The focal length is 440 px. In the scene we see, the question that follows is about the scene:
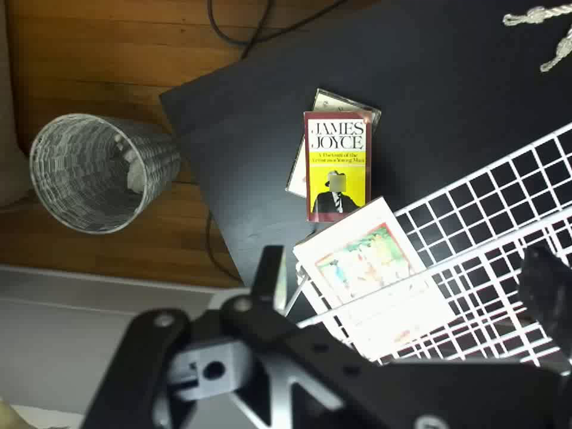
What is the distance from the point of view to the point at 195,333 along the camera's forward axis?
113 mm

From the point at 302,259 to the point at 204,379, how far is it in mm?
461

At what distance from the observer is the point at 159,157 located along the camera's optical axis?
1.116 meters

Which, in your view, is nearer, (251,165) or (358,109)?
(358,109)

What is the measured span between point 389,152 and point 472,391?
0.651 metres

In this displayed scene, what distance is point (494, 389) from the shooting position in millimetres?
85

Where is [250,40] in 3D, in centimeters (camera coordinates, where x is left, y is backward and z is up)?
(9.4, -119.1, 46.9)

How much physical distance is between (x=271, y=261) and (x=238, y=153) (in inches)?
24.91

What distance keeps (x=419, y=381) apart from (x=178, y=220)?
130.4 cm

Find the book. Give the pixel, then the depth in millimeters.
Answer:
(362, 263), 562 millimeters

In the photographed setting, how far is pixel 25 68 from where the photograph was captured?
134.2 cm

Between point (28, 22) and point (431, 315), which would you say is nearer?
point (431, 315)

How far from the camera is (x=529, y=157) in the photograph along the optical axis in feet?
2.181

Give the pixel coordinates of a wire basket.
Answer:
[95, 173]

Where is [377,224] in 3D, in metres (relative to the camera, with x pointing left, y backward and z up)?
(-0.116, -0.543, -0.013)

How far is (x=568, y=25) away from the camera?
23.66 inches

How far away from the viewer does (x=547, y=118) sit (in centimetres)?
64.4

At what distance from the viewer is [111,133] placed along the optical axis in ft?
4.094

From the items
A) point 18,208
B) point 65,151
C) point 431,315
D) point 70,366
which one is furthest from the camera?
point 18,208
